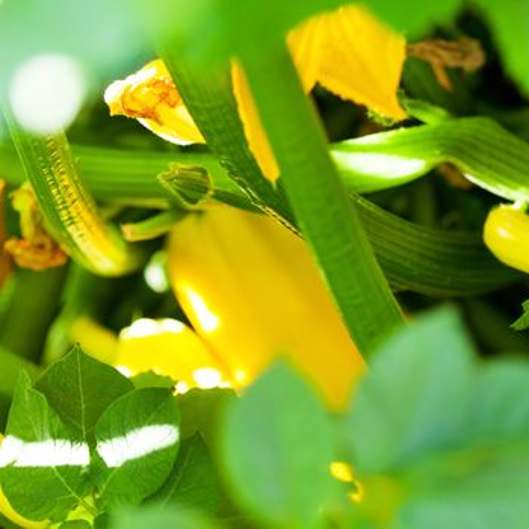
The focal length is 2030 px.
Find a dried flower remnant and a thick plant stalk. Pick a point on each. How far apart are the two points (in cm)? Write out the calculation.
Dried flower remnant: at (32, 235), depth: about 116.1 cm
Thick plant stalk: at (319, 200), depth: about 85.3 cm
Offset in the image plane: about 17.6 cm
Depth offset = 116.1 - 85.3 = 30.8 cm
Straight-line distance = sqrt(offset in the image plane^2 + depth offset^2) = sqrt(17.6^2 + 30.8^2) = 35.5 cm
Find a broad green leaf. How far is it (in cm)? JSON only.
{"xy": [413, 395], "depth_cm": 67.3}
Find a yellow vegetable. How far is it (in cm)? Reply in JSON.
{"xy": [260, 300], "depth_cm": 113.5}
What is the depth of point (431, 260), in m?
1.11
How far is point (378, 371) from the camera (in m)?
0.68
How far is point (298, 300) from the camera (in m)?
1.14
